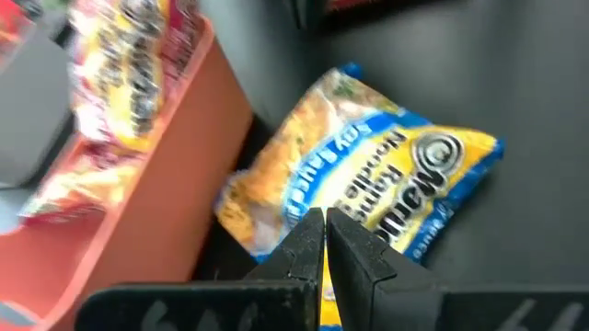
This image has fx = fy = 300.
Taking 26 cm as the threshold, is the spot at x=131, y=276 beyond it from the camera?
Nope.
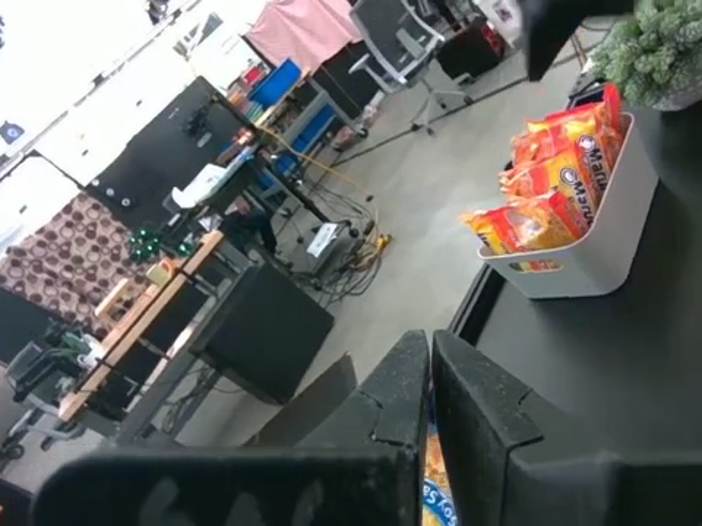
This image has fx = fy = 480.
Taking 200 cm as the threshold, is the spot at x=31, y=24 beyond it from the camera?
Yep.
